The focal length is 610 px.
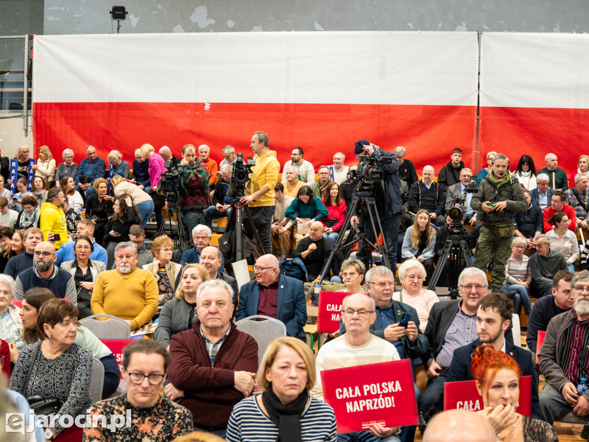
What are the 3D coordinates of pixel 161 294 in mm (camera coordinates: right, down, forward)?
(-1059, 588, 4844)

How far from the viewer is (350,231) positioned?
5.87 meters

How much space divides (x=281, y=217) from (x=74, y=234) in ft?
7.69

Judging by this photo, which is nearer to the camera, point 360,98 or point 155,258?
point 155,258

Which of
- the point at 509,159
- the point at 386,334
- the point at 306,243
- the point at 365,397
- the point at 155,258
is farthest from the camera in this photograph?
the point at 509,159

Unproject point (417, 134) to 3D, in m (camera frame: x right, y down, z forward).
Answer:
(1.66, -1.16, 8.21)

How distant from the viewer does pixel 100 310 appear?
4352 millimetres

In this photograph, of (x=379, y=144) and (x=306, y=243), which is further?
(x=379, y=144)

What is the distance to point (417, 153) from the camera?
27.0 ft

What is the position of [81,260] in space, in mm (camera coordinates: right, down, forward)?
(-1782, 329, 5090)

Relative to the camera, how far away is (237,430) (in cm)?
221

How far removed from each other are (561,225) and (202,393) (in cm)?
484

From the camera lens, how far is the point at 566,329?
3.47 metres

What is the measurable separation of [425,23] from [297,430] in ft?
26.8

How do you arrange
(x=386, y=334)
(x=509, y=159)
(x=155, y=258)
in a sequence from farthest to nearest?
1. (x=509, y=159)
2. (x=155, y=258)
3. (x=386, y=334)

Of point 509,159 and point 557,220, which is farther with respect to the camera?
point 509,159

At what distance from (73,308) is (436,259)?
4116 millimetres

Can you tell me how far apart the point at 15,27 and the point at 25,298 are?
8876mm

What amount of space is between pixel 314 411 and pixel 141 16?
884 centimetres

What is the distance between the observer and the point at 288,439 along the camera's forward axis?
2.15 m

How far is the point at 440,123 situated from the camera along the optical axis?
8.15 metres

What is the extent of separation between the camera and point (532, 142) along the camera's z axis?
8039 mm

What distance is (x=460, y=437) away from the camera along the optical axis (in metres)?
1.58
